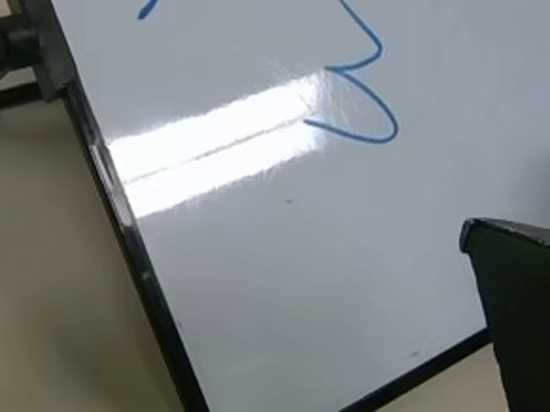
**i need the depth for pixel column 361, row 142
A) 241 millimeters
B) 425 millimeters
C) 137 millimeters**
A)

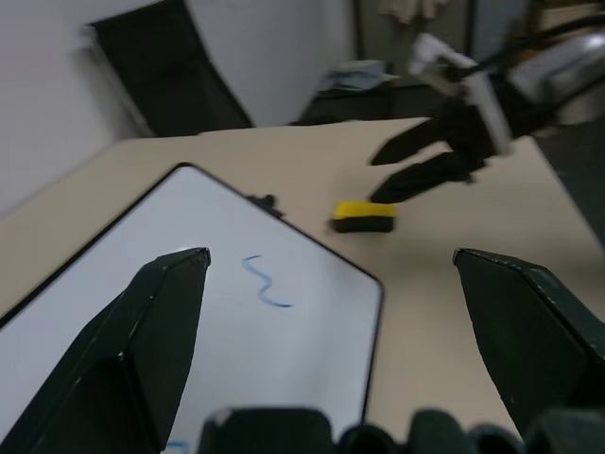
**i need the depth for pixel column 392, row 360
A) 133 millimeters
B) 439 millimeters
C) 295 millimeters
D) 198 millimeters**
C)

